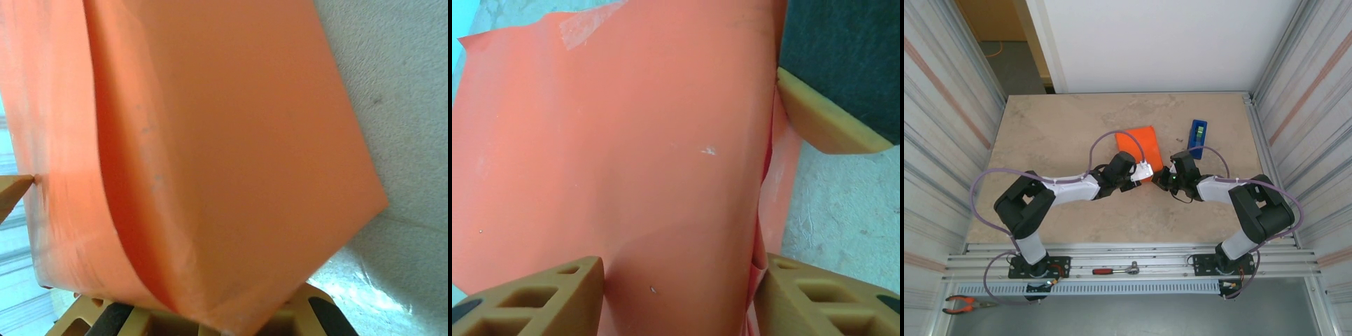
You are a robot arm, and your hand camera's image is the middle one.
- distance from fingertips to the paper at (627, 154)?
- 4.2 cm.
